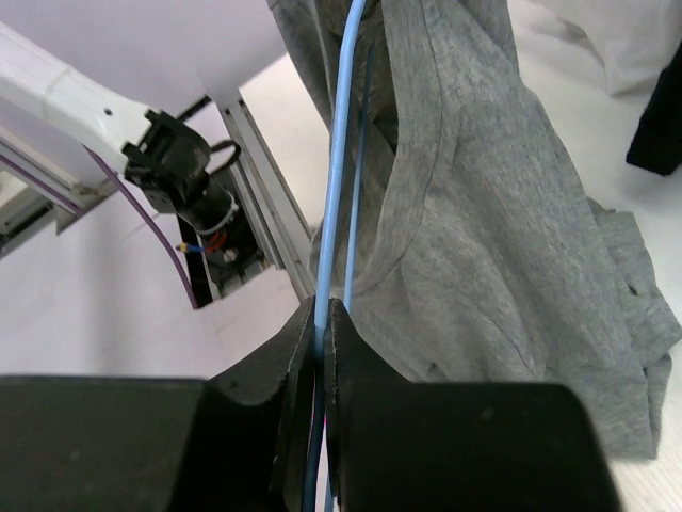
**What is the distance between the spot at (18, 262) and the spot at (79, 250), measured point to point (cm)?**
About 18.3 centimetres.

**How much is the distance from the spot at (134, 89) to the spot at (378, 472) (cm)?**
About 80.6 centimetres.

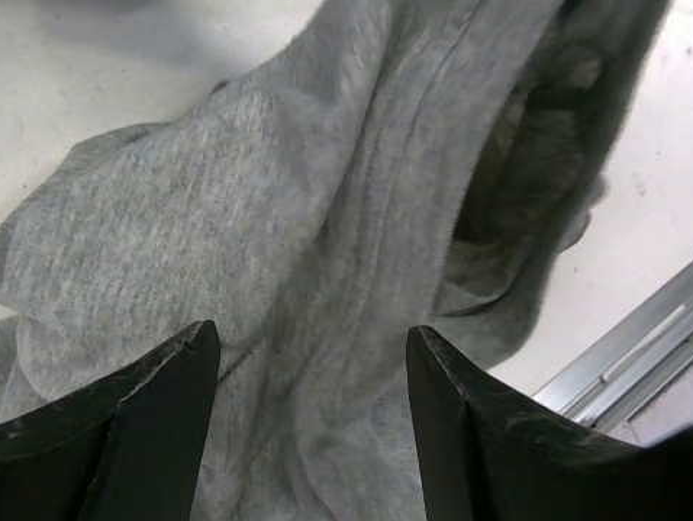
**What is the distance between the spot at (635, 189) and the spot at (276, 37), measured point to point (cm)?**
About 22.6 centimetres.

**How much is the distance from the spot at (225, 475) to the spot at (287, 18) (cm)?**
About 22.9 centimetres.

